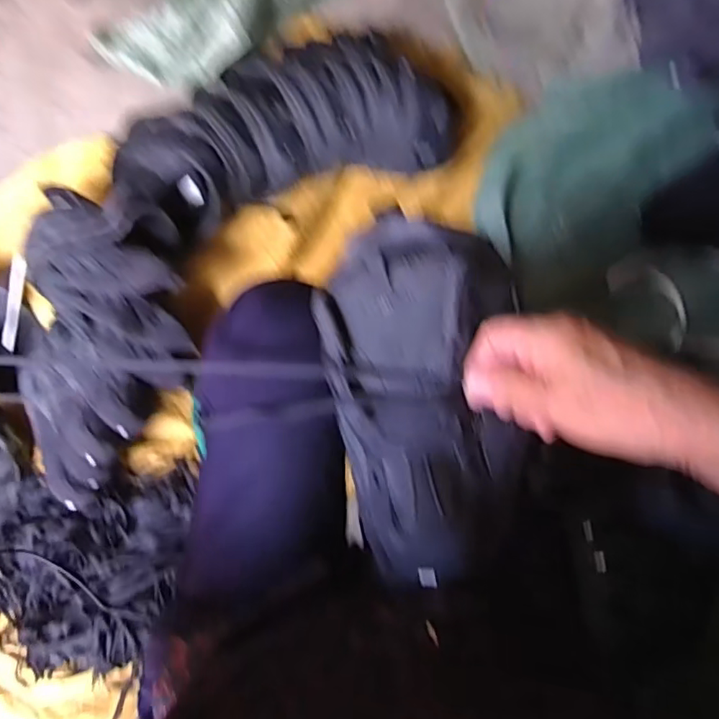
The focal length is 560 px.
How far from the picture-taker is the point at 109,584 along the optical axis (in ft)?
2.43

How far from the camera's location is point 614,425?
0.30m

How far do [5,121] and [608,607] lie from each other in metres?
1.17

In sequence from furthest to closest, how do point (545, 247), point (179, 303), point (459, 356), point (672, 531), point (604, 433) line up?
point (545, 247), point (179, 303), point (672, 531), point (459, 356), point (604, 433)

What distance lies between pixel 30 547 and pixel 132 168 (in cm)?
58.5

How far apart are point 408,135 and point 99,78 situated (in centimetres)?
54.0

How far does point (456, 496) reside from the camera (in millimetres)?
364

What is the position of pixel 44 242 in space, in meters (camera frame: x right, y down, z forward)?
(-0.438, -0.158, 0.739)

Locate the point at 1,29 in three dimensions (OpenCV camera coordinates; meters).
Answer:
(-0.621, -0.561, 0.947)

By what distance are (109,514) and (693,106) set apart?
1.00 meters

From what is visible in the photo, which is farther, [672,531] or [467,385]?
[672,531]

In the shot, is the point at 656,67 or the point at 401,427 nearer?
the point at 401,427

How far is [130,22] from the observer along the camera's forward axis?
2.760 ft

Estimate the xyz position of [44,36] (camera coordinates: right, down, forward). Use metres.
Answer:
(-0.537, -0.538, 0.937)

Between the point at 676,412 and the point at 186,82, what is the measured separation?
32.66 inches

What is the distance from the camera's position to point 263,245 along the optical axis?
2.722 feet

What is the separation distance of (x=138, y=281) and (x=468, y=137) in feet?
1.68

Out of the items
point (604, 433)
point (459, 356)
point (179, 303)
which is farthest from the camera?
point (179, 303)

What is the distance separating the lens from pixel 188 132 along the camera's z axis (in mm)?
788

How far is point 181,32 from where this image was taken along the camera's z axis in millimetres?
841

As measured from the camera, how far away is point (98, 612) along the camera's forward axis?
729mm

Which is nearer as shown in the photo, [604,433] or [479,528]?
[604,433]

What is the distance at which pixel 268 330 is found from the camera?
0.41 meters
